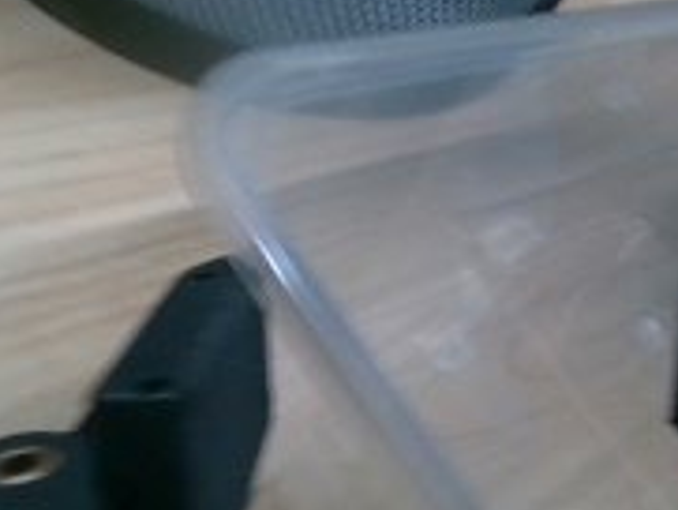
1. the point at (215, 234) or the point at (395, 73) nearer to camera
The point at (395, 73), by the look of it.
2. What's the distance to the point at (35, 493) from the camera position (centimeters)?
The point at (35, 493) sits about 6.5 cm away.
3. Which is closer to the camera if you compare the point at (380, 99) and the point at (103, 170)?
It looks like the point at (380, 99) is nearer.
4. what's the real distance the point at (215, 234) to the point at (103, 170)
Measure in centimeters.
Looks like 2.6 cm.
5. In this picture, how far from the camera is the point at (488, 39) (centimeters)?
16.0 cm from the camera.
6. Report the point-to-point distance between the point at (488, 39) and the point at (395, 73). Measure in centimeters.
About 2.7 cm apart.
